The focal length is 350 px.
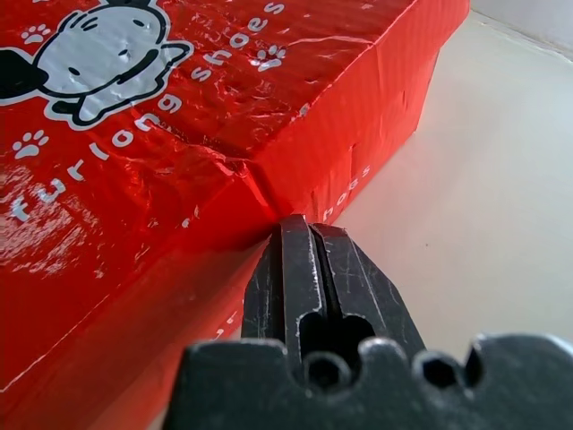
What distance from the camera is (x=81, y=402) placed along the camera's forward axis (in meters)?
0.080

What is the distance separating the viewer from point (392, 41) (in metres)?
0.106

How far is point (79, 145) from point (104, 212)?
24 mm

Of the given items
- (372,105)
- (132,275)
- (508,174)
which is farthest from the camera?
(508,174)

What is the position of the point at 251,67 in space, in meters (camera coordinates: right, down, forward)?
(-0.009, -0.044, 0.105)

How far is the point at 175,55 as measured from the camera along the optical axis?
0.112m

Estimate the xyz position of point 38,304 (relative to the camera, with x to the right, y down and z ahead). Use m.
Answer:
(-0.054, 0.020, 0.078)

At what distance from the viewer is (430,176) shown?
16.7 centimetres

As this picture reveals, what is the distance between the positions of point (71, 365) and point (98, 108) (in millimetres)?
70

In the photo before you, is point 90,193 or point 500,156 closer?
point 90,193

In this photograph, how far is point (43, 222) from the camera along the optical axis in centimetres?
8.8

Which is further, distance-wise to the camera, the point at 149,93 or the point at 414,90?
the point at 414,90

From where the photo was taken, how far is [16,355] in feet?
0.244

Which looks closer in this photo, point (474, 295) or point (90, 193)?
point (90, 193)

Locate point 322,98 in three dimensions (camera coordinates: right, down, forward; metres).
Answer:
(0.011, -0.031, 0.095)

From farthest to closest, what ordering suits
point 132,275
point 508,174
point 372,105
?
point 508,174
point 372,105
point 132,275

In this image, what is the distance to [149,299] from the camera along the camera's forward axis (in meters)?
0.081

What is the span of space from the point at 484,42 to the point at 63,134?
0.759 ft

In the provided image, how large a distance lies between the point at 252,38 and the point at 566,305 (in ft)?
0.489

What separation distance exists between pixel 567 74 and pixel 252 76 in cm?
19.0

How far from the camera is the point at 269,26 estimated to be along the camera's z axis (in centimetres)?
11.3

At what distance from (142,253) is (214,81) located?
2.19 inches

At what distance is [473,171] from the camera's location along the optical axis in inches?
6.55
